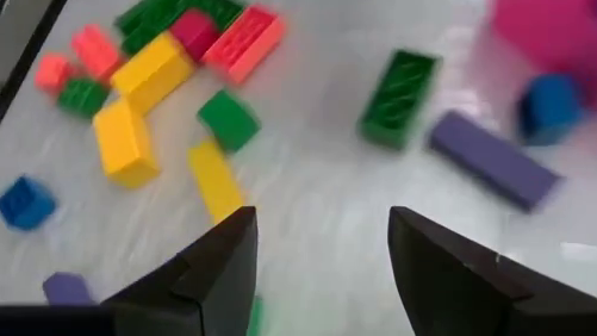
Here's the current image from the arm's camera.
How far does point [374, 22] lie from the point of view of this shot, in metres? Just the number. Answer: 0.315
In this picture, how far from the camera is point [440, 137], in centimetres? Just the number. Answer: 25.0
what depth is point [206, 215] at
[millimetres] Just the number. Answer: 281
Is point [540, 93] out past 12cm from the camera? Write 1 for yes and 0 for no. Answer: 1
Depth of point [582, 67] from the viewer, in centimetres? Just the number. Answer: 23.2
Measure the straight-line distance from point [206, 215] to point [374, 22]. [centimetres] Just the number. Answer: 20.3
